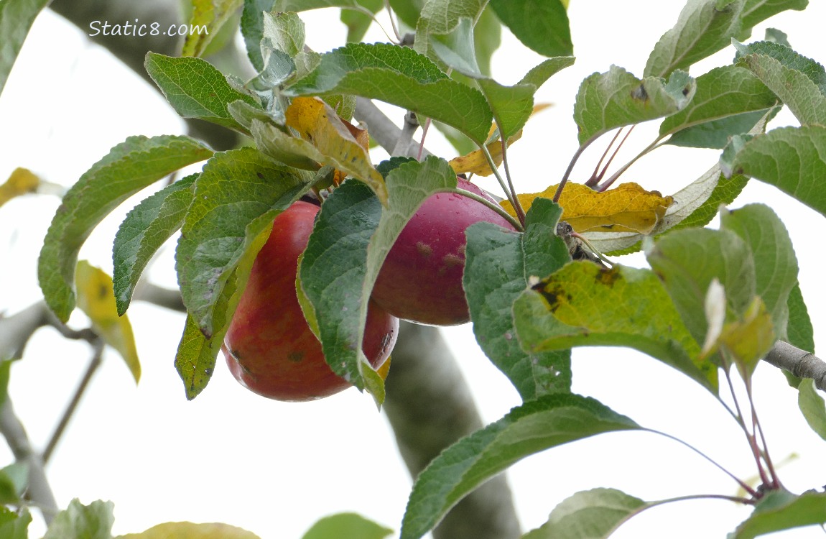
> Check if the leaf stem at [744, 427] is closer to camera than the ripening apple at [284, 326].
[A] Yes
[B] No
A
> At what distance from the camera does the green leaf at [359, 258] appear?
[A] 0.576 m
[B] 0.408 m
B
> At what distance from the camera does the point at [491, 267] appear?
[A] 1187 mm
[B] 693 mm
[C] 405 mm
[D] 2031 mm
C
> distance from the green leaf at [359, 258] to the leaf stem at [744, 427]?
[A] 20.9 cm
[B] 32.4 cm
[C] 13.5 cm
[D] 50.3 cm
C
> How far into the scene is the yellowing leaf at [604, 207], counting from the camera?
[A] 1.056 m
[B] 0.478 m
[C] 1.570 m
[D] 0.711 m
B
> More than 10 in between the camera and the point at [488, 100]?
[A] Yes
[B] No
A
